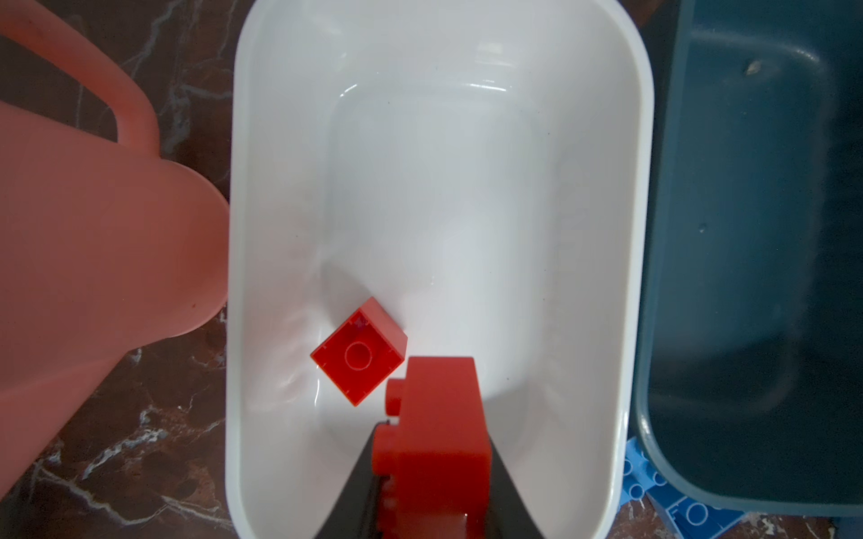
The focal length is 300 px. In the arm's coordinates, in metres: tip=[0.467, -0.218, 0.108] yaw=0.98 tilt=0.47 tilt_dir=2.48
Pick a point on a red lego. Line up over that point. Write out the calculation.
Red lego: at (433, 452)
Where the gripper would land: (421, 358)
Error right in the picture ≈ -0.001 m
Error up in the picture ≈ 0.019 m, after correcting for the viewing angle (in raw pixels, the point is below the landing spot)
Picture right, in the arm's axes = (cos(yaw), sin(yaw)) = (cos(0.98), sin(0.98)) = (0.557, 0.830)
Picture up, in the arm's axes = (-sin(yaw), cos(yaw)) = (-0.830, 0.557)
Move = error right × picture right + error up × picture up = -0.001 × (0.557, 0.830) + 0.019 × (-0.830, 0.557) = (-0.016, 0.010) m
Target = tip + move = (0.467, -0.218) + (-0.016, 0.010) = (0.451, -0.208) m
Length of the move = √((-0.016)² + 0.010²) = 0.019 m
Lined up already (within 0.02 m)? 0.019 < 0.02, so yes
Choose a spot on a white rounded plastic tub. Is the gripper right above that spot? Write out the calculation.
White rounded plastic tub: at (442, 156)
Where the gripper would land: (421, 358)
Error right in the picture ≈ 0.012 m
Error up in the picture ≈ 0.113 m
Picture right, in the arm's axes = (cos(yaw), sin(yaw)) = (cos(0.98), sin(0.98)) = (0.557, 0.830)
Picture up, in the arm's axes = (-sin(yaw), cos(yaw)) = (-0.830, 0.557)
Move = error right × picture right + error up × picture up = 0.012 × (0.557, 0.830) + 0.113 × (-0.830, 0.557) = (-0.087, 0.073) m
Target = tip + move = (0.467, -0.218) + (-0.087, 0.073) = (0.380, -0.145) m
Length of the move = √((-0.087)² + 0.073²) = 0.114 m
Lined up (within 0.02 m)? 0.114 ≥ 0.02, so no
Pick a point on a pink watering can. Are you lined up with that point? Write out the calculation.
Pink watering can: at (115, 221)
Where the gripper would land: (421, 358)
Error right in the picture ≈ -0.107 m
Error up in the picture ≈ 0.067 m
Picture right, in the arm's axes = (cos(yaw), sin(yaw)) = (cos(0.98), sin(0.98)) = (0.557, 0.830)
Picture up, in the arm's axes = (-sin(yaw), cos(yaw)) = (-0.830, 0.557)
Move = error right × picture right + error up × picture up = -0.107 × (0.557, 0.830) + 0.067 × (-0.830, 0.557) = (-0.115, -0.051) m
Target = tip + move = (0.467, -0.218) + (-0.115, -0.051) = (0.352, -0.269) m
Length of the move = √((-0.115)² + (-0.051)²) = 0.126 m
Lined up (within 0.02 m)? 0.126 ≥ 0.02, so no
